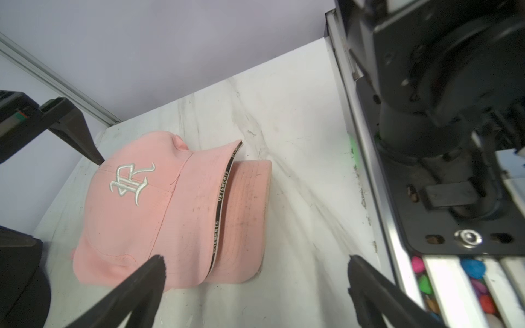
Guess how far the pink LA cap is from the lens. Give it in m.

0.209 m from the camera.

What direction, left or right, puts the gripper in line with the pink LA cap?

I'm going with left.

